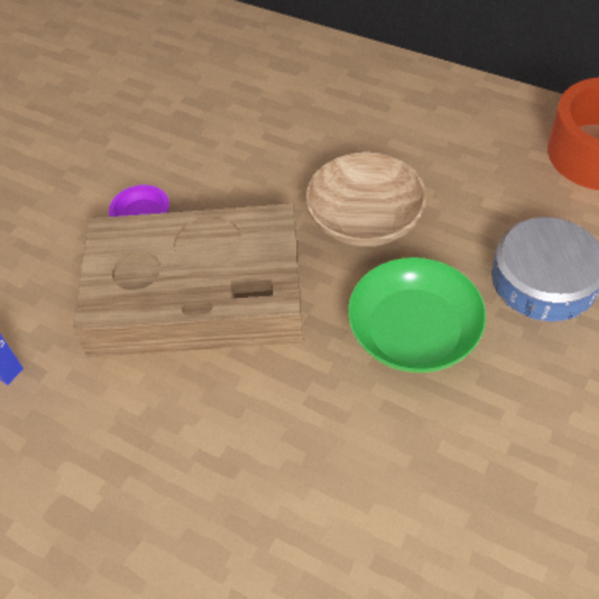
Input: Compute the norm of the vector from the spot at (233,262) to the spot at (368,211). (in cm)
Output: 14.2
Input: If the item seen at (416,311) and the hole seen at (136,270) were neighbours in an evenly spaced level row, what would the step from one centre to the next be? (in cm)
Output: 22.0
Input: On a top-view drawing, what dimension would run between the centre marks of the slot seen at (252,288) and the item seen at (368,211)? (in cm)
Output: 13.7
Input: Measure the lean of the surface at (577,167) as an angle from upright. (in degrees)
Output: 0
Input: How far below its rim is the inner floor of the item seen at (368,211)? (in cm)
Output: 2.7
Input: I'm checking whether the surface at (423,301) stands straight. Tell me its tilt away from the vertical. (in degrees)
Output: 90
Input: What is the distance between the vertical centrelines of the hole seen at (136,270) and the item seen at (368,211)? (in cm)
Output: 20.1
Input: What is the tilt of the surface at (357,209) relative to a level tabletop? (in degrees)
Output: 0
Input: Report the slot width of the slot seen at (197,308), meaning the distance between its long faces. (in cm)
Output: 1.1
